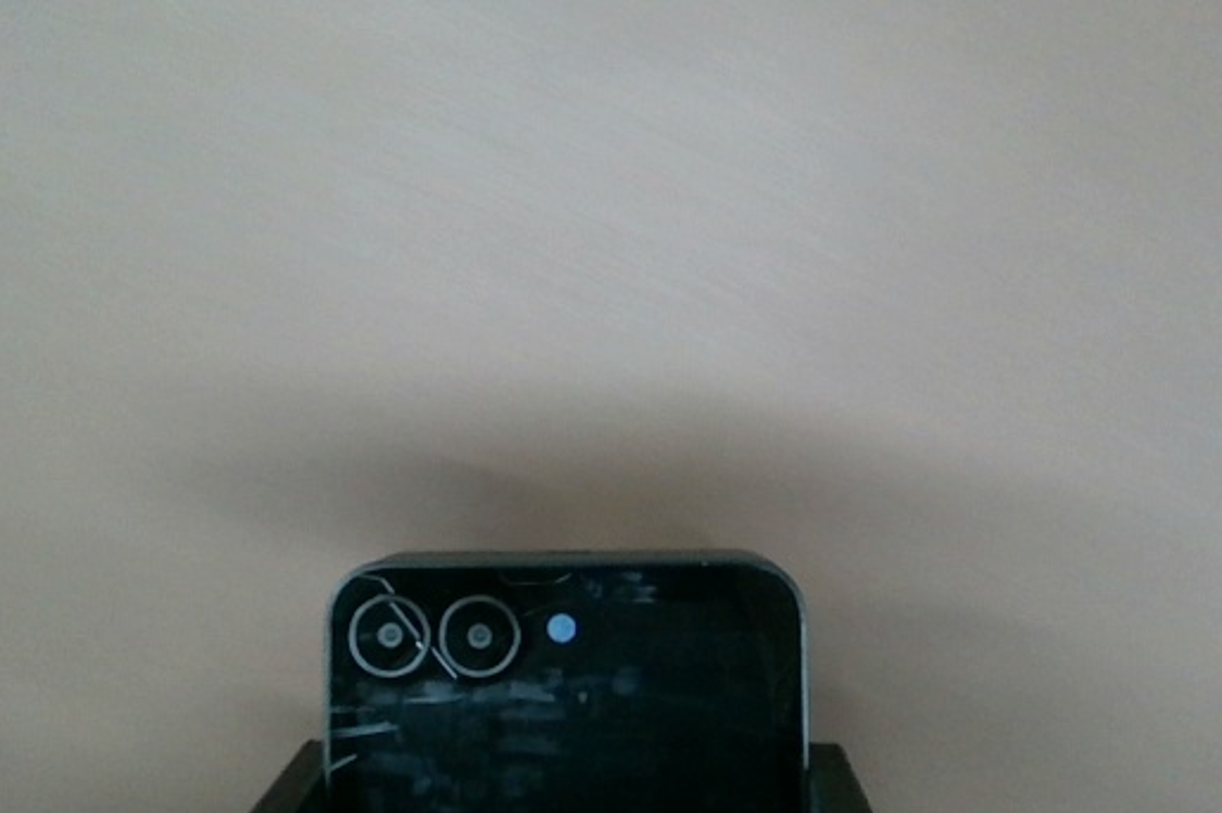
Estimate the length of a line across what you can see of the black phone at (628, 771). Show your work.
Physical span ≈ 7.4 cm
Endpoints: (326, 771), (804, 771)
Span in the image = 804 - 326 = 478 px
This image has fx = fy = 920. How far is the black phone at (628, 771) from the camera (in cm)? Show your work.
Depth = focal length * physical span / span in the image = 920 * 7.4 / 478 = 14.2 cm
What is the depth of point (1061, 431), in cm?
19.9
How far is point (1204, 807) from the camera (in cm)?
20.9
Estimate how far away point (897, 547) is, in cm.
20.2
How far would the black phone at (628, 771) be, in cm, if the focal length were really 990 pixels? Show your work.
Depth = focal length * physical span / span in the image = 990 * 7.4 / 478 = 15.3 cm
